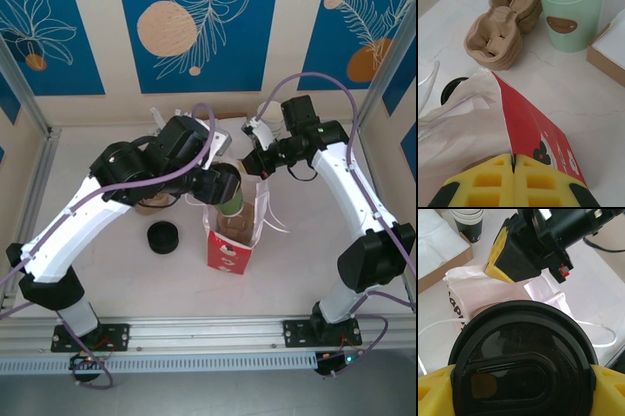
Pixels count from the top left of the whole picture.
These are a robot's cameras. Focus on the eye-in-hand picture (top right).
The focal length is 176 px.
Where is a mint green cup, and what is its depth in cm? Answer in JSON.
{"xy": [571, 20], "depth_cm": 29.4}
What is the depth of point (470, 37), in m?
0.371
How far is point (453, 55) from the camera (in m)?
0.496
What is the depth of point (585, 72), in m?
0.361
